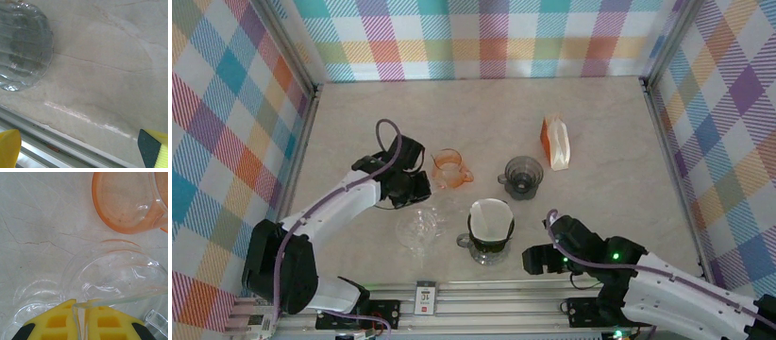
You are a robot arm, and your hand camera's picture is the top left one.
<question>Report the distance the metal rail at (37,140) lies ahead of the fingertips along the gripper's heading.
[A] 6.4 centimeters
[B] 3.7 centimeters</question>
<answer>[A]</answer>
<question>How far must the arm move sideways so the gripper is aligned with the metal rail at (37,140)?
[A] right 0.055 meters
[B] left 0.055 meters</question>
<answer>[B]</answer>
